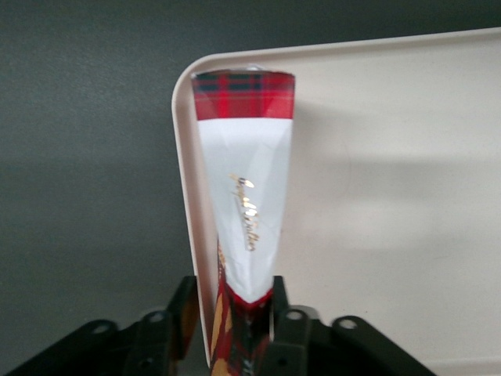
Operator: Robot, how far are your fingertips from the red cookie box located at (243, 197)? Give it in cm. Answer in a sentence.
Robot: From the fingertips, the distance to the red cookie box located at (243, 197) comes to 6.8 cm.
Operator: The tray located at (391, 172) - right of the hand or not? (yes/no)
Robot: Yes.
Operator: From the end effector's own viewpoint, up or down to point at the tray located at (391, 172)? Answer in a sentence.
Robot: In image space, the end effector points at the tray located at (391, 172) after moving up.
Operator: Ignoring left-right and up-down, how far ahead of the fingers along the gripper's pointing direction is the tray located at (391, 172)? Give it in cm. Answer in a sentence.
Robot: The approach depth from the fingertips to the tray located at (391, 172) is about 7.1 cm.
